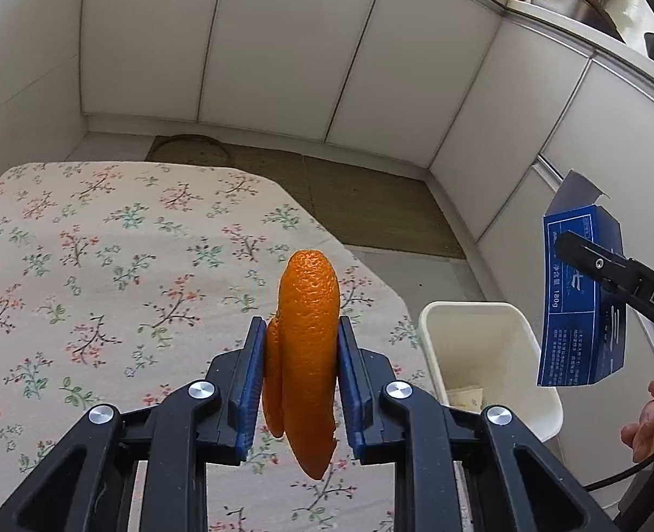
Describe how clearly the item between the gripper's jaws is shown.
It is shown clearly, with its bumpy surface texture easy to see.

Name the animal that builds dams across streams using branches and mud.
The beaver

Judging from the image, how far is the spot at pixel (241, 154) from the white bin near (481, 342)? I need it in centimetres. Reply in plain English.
Looks like 86 cm.

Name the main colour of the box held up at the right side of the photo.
Dark blue

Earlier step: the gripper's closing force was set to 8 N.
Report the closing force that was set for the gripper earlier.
The gripper's closing force was set to 8 N.

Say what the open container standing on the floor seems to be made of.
It seems to be made of plastic.

